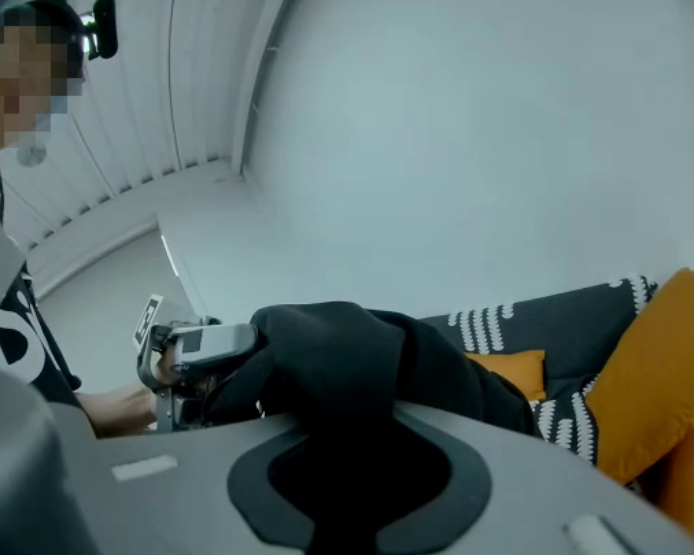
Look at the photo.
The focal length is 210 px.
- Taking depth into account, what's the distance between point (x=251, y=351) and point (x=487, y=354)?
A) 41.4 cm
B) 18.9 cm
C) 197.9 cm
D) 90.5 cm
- D
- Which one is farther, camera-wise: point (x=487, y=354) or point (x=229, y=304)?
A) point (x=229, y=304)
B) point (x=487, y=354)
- A
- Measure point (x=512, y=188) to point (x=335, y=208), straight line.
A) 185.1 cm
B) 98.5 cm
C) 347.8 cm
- B
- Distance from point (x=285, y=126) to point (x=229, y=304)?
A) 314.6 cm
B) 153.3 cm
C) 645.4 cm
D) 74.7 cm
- B
